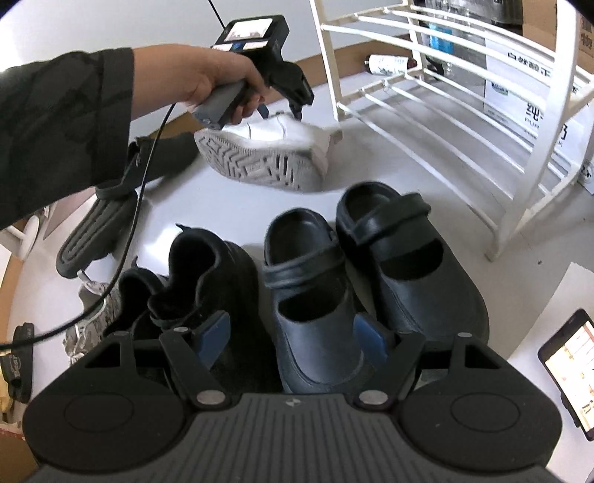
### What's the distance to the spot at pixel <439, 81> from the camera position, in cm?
50.6 centimetres

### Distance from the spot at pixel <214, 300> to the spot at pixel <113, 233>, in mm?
428 millimetres

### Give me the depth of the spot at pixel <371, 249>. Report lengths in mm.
261 millimetres

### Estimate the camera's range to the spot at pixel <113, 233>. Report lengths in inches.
20.9 inches

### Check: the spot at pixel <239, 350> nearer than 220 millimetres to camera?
Nope

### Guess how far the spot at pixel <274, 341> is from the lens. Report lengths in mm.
322 millimetres

